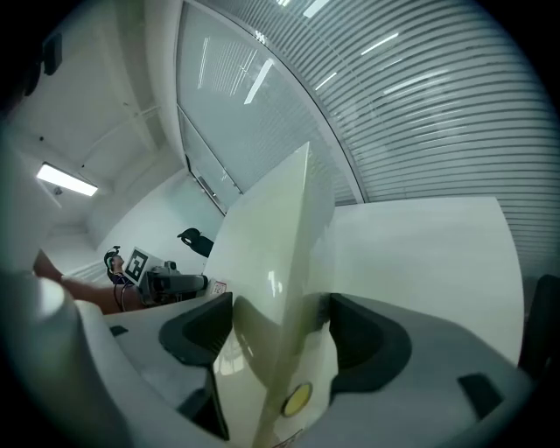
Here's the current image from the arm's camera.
Operator: What is the depth value of the folder seen at 271,271? Use centimeters. Round it.
Robot: 8
Operator: what's the real distance the spot at 400,247 to the folder seen at 271,271
Use centimeters. Round it.
Robot: 32
Operator: Between the spot at 240,171 and the spot at 222,207, how much farther out is the latter? Use centimeters. Round it.
Robot: 187
Operator: Quick one: depth of the spot at 198,206? Use centimeters. Round it.
Robot: 271
Operator: Depth-wise, which is further back, the spot at 400,247 or the spot at 369,227?
Robot: spot at 369,227
Operator: Which is closer to where the photo was taken from, the spot at 198,281 or the spot at 199,191?
Robot: spot at 198,281
Operator: How far would I have to move to get from the spot at 240,171 to the spot at 369,227 in a straight line? Use centimeters. Round it.
Robot: 103
